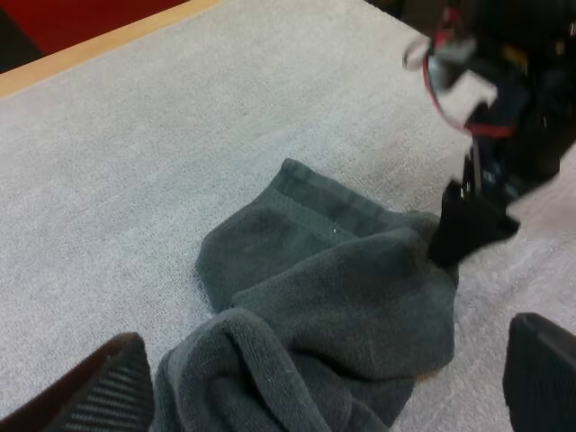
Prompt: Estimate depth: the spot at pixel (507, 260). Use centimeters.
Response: about 48.7 centimeters

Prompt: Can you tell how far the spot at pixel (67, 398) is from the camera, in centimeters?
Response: about 7.1 centimeters

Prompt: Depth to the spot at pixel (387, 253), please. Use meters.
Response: about 0.413 meters

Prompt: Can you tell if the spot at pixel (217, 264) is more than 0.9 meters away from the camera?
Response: no

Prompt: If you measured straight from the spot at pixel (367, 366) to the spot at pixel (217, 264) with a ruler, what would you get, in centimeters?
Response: about 14.9 centimeters

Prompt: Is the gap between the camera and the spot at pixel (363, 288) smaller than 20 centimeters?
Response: no

